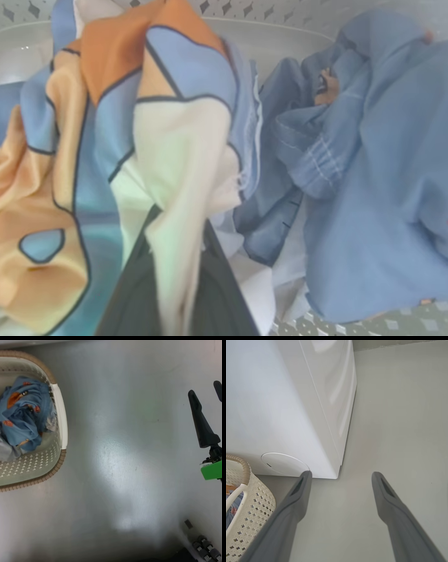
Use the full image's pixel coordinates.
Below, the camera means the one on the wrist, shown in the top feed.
Along the camera's viewing axis, the point at (419, 97) is 10.5 cm out.
Along the camera's viewing axis, the point at (427, 315) is 17.7 cm out.
Along the camera's viewing axis, the point at (361, 275) is 11.0 cm out.
Along the camera's viewing axis, the point at (399, 175) is 10.1 cm out.
Along the camera's viewing axis, the point at (401, 112) is 10.6 cm out.
Along the camera's viewing axis, the point at (325, 149) is 11.5 cm out.
The scene depth at the point at (355, 88) is 12.2 cm.
